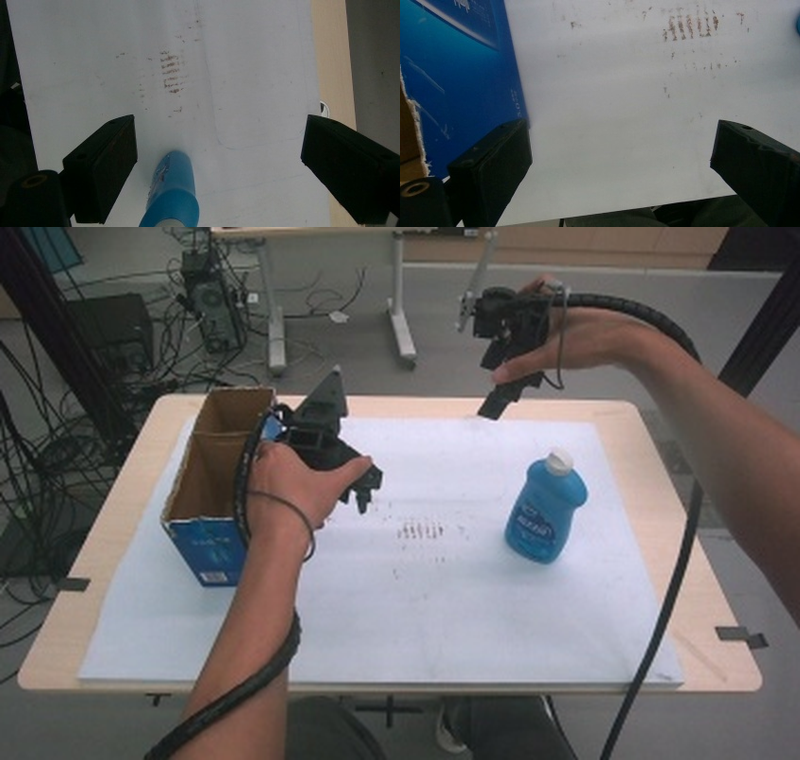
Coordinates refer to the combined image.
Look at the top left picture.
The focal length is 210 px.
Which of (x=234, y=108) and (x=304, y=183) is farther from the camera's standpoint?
(x=304, y=183)

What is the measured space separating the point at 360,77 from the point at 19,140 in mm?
1472

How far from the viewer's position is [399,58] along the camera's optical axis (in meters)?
1.135

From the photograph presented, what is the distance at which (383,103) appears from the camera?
1.141 m

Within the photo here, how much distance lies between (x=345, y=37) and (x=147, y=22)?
376 mm

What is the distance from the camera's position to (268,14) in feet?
1.189

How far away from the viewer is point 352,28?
1103 mm

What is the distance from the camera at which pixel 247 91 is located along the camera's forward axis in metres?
0.367

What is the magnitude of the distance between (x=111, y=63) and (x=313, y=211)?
1.519 feet

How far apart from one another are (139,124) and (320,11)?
38.4 cm

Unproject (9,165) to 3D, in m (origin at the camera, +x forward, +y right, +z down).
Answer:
(0.413, -0.384, 0.105)

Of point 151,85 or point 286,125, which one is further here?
point 286,125

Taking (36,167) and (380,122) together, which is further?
(380,122)

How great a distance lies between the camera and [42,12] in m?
0.323

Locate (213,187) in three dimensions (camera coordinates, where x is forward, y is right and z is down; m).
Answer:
(0.371, 0.025, 0.135)

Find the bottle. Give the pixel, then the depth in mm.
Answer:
(172, 196), 200 mm

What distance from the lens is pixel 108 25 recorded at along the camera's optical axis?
33.4 cm

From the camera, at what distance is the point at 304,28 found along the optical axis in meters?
0.371
